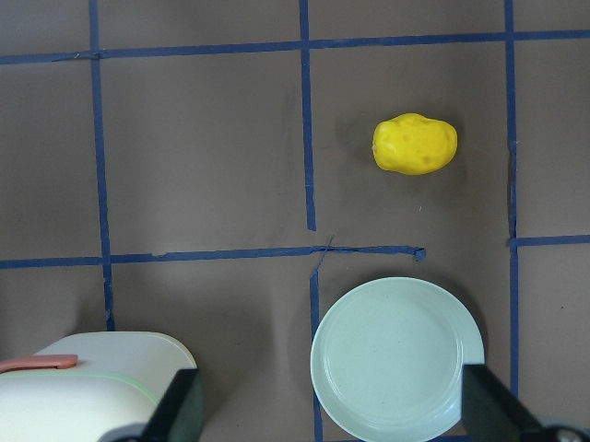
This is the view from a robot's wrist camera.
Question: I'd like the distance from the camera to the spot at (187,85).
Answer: 491 mm

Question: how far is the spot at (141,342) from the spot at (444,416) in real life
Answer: 349 mm

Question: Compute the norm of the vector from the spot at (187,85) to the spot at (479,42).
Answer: 336 mm

